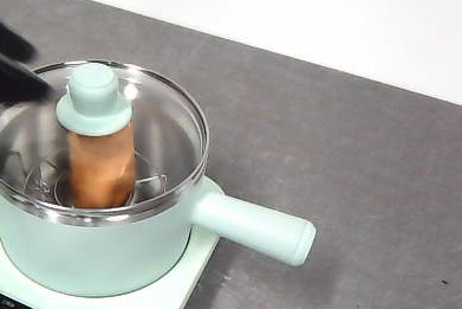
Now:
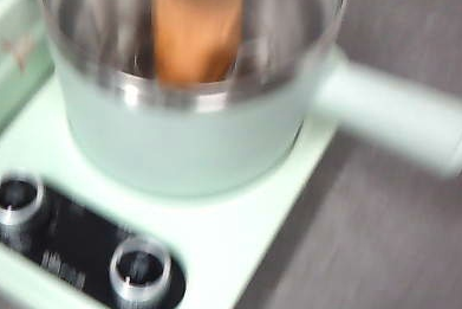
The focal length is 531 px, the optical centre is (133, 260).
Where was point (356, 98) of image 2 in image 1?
[221, 212]
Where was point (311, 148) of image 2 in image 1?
[198, 251]
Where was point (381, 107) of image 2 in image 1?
[239, 217]
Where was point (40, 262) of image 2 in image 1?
out of view
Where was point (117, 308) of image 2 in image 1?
out of view
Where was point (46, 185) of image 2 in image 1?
out of view
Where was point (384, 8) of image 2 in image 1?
[252, 144]
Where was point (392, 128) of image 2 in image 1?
[250, 232]
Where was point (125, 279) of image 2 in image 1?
out of view
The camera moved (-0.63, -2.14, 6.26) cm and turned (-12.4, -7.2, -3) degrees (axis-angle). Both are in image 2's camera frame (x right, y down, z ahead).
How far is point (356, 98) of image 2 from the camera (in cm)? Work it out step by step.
Same point in image 1: (221, 212)
Lens distortion: small
With the camera's turn undone = (221, 212) rotated by (12.4, 7.2, 3) degrees = (303, 95)
Disparity in x = 303 - 356 = -53 px
Pixels from centre = 303 - 133 = 170 px
Depth = (focal length * move right - pixels from centre * move ahead) / disparity = (531 * (-0.63) - 170 * 6.26) / (-53) = (-334.53 - 1064.2) / (-53) = -1398.73 / (-53) = 26.4 cm
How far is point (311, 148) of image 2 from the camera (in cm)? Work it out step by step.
Same point in image 1: (198, 251)
Lens distortion: small
With the camera's turn undone = (198, 251) rotated by (12.4, 7.2, 3) degrees = (274, 137)
Disparity in x = 274 - 311 = -37 px
Pixels from centre = 274 - 133 = 141 px
Depth = (focal length * move right - pixels from centre * move ahead) / disparity = (531 * (-0.63) - 141 * 6.26) / (-37) = (-334.53 - 882.66) / (-37) = -1217.19 / (-37) = 32.9 cm
